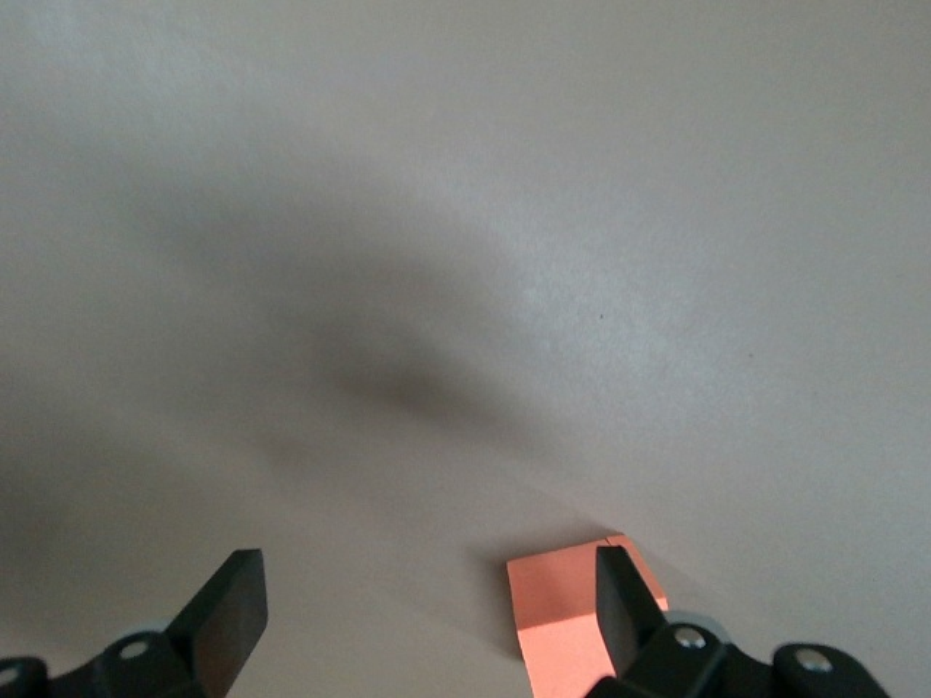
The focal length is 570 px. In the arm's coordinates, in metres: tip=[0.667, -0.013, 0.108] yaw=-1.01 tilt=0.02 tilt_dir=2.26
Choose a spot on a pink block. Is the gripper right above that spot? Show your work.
Pink block: at (563, 650)
Going straight down, the gripper lands at: (449, 445)
Offset right in the picture ≈ 0.048 m
Offset up in the picture ≈ -0.069 m
Picture right, in the arm's axes = (cos(yaw), sin(yaw)) = (cos(-1.01), sin(-1.01)) = (0.532, -0.847)
Picture up, in the arm's axes = (-sin(yaw), cos(yaw)) = (0.847, 0.532)
Move = offset right · picture right + offset up · picture up = 0.048 · (0.532, -0.847) + (-0.069) · (0.847, 0.532) = (-0.033, -0.077) m
New position = tip + move = (0.667, -0.013) + (-0.033, -0.077) = (0.634, -0.090) m
Length of the move = √((-0.033)² + (-0.077)²) = 0.084 m
Lined up (within 0.02 m)? 0.084 ≥ 0.02, so no
